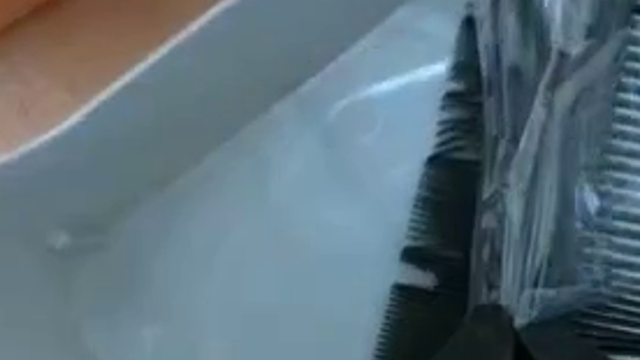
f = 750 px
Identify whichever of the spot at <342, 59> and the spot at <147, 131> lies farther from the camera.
spot at <342, 59>
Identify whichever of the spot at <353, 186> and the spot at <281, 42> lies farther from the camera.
spot at <353, 186>
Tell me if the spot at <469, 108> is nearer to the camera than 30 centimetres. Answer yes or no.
yes
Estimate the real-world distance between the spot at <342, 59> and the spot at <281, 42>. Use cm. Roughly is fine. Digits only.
3
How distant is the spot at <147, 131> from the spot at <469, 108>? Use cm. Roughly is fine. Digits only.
8
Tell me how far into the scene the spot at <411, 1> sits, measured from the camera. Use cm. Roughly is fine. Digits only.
21
